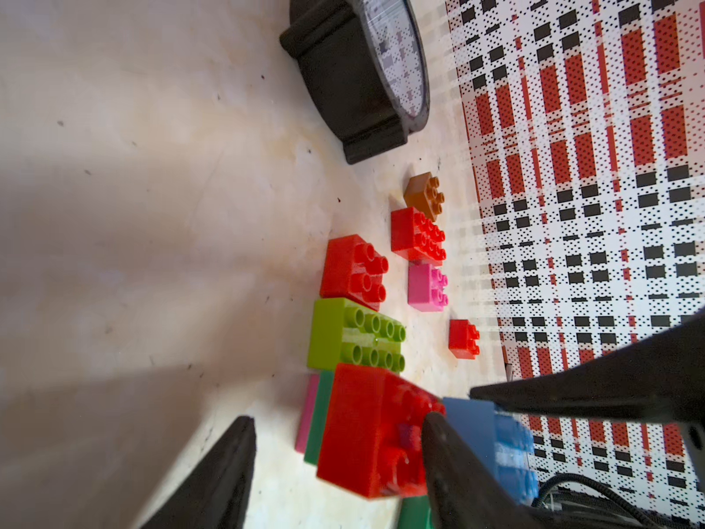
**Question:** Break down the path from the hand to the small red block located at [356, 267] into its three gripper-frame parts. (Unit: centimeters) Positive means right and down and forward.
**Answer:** (1.1, -1.5, 7.6)

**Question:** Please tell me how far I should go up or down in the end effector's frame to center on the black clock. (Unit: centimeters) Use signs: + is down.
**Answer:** -11.2

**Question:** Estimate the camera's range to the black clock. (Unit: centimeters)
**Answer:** 14.8

